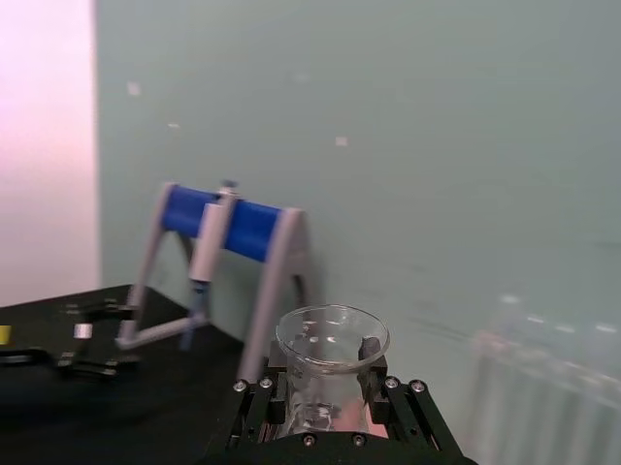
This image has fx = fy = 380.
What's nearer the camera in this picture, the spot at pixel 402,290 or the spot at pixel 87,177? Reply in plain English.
the spot at pixel 402,290
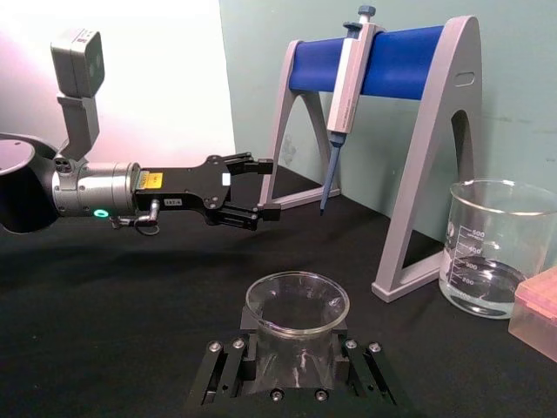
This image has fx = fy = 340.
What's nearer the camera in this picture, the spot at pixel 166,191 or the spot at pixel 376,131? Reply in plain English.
the spot at pixel 166,191
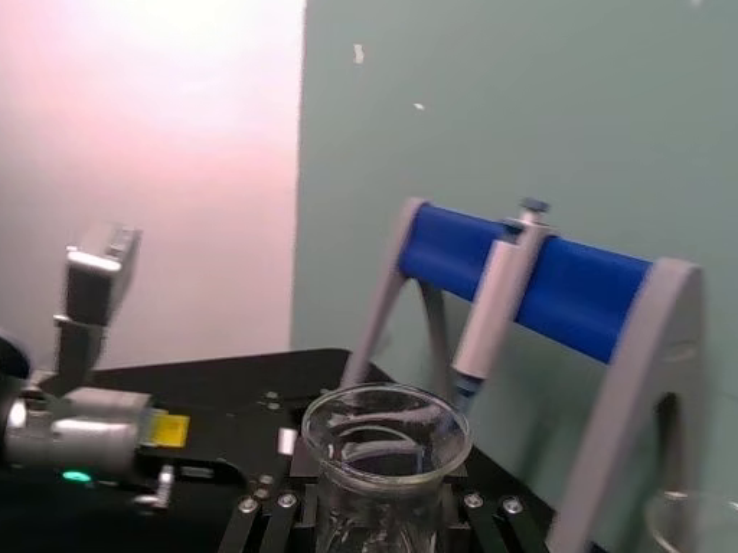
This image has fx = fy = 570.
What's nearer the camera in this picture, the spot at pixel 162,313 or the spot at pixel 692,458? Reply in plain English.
the spot at pixel 692,458
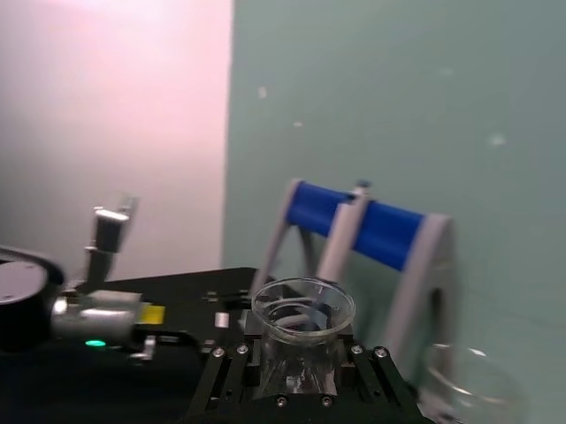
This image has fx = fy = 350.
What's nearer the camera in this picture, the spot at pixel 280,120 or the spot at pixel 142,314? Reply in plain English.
the spot at pixel 142,314
